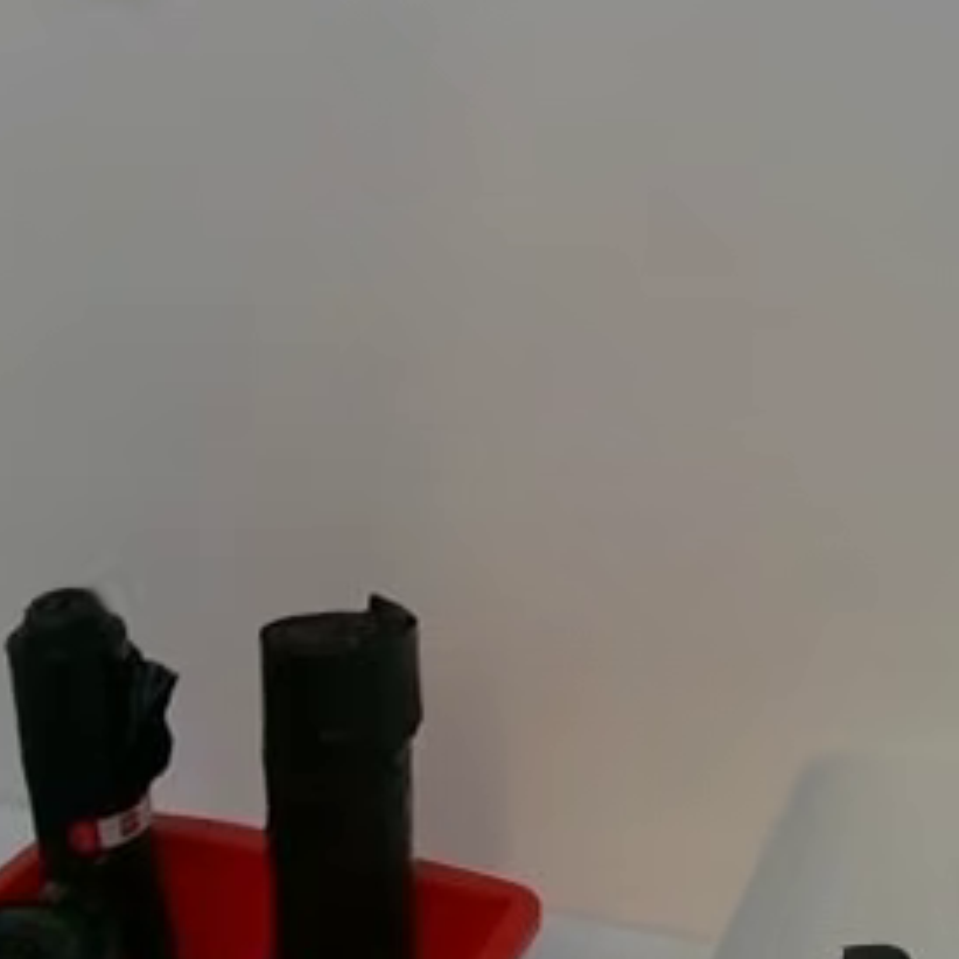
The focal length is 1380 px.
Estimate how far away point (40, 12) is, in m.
0.509
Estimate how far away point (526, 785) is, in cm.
54.6
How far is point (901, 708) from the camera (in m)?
0.487
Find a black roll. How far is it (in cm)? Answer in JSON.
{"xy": [337, 670], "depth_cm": 39.6}
